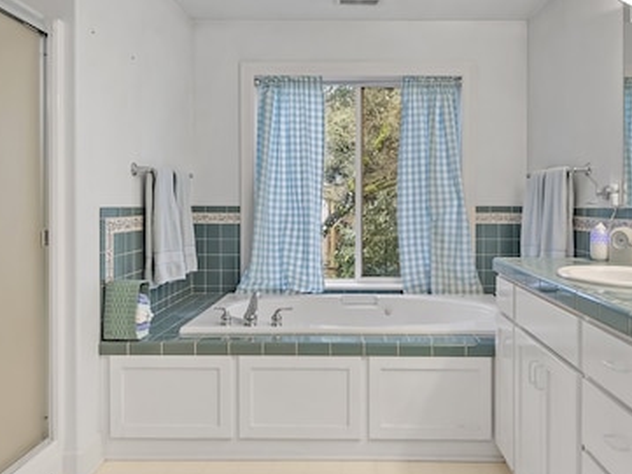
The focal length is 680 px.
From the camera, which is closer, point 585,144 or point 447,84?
point 585,144

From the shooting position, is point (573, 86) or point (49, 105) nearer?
point (49, 105)

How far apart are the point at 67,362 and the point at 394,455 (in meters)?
1.41

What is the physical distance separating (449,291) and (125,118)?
210 centimetres

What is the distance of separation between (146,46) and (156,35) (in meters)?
0.18

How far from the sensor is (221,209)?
4.27 meters

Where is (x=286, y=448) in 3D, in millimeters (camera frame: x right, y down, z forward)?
(-128, 929, 2938)

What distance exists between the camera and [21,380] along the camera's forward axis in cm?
245

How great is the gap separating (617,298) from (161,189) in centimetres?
236

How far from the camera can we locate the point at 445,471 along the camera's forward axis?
278cm

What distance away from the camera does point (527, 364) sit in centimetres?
224

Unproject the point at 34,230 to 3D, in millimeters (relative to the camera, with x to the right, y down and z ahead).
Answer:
(-1016, -21, 2543)

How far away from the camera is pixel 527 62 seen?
409cm

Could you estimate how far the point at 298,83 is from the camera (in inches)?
164

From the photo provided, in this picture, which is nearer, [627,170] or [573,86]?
[627,170]

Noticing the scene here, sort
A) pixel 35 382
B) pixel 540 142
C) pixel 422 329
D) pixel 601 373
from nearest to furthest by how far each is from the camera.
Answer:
1. pixel 601 373
2. pixel 35 382
3. pixel 422 329
4. pixel 540 142

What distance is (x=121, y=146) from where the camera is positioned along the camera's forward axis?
3128 millimetres

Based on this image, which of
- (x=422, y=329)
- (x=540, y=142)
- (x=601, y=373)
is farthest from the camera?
(x=540, y=142)

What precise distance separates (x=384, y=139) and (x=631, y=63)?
6.23 feet

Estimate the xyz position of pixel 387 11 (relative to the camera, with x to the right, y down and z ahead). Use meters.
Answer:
(0.42, -1.30, 3.96)

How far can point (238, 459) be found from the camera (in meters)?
2.94

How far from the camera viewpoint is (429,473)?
276cm

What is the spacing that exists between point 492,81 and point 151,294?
237cm
